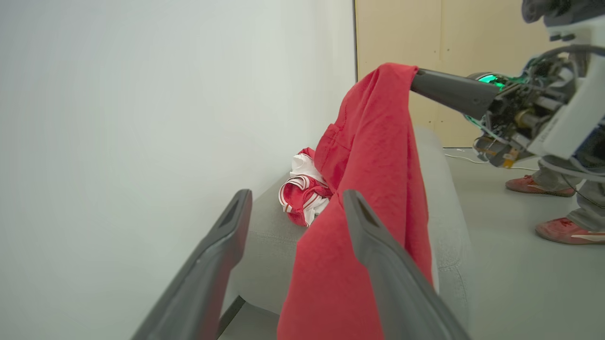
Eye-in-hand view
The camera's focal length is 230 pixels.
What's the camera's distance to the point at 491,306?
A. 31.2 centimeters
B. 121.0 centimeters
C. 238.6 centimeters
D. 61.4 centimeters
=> D
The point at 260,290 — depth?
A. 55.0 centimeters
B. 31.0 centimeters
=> A
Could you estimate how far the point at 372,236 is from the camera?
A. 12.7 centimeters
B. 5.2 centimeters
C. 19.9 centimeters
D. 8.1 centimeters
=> D
